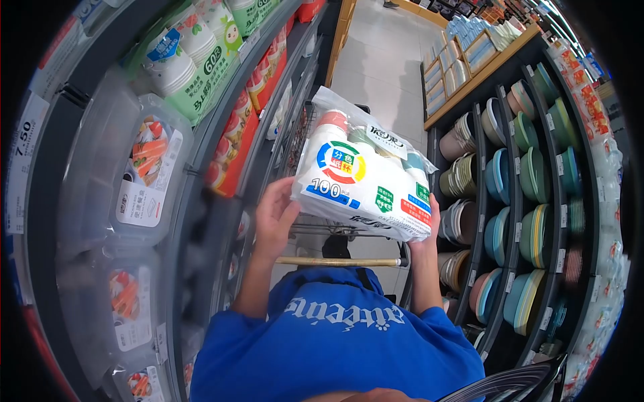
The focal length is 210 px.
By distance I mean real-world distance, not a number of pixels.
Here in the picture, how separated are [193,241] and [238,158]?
0.307 m

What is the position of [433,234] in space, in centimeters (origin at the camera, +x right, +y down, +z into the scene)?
(25.5, 5.8, 41.3)

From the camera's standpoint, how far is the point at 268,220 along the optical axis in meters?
0.325

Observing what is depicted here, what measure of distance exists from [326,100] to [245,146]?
0.963 feet

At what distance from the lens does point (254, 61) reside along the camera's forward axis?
0.359 metres

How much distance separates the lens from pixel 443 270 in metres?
1.377

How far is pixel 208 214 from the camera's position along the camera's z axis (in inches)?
22.75

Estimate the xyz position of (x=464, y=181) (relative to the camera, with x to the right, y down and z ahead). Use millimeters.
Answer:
(1110, -213, 1306)

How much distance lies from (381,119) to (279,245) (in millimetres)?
1967

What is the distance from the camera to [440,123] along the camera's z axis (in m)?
1.618

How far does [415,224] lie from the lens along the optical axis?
35.0cm

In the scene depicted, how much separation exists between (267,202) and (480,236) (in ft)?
4.362

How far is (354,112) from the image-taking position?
0.407m

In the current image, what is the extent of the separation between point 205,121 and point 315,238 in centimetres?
138.2

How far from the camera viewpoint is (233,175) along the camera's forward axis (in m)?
0.570

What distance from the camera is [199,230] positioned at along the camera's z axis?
1.890 feet

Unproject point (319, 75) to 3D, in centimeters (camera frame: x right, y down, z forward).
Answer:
(-0.4, -111.5, 147.1)

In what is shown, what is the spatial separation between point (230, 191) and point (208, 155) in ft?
0.847
